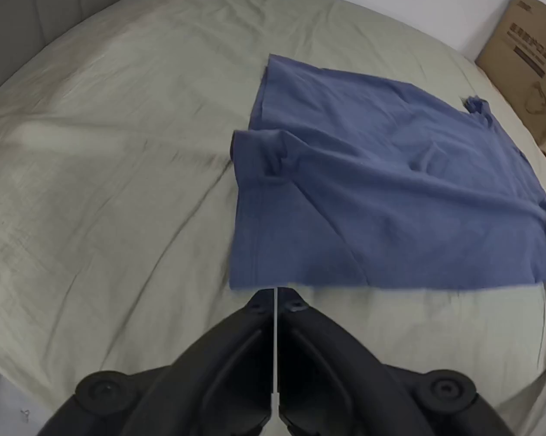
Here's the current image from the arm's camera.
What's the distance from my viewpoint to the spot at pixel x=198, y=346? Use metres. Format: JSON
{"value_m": 0.070}
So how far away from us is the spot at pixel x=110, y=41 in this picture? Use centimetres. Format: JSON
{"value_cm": 30.2}
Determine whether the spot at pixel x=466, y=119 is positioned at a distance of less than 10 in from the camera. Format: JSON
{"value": false}
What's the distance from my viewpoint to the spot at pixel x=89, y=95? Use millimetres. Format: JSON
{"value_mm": 234}
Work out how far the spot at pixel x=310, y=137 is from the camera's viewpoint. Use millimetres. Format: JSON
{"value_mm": 238}
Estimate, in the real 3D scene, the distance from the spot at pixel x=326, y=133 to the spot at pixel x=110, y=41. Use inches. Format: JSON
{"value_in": 16.7}
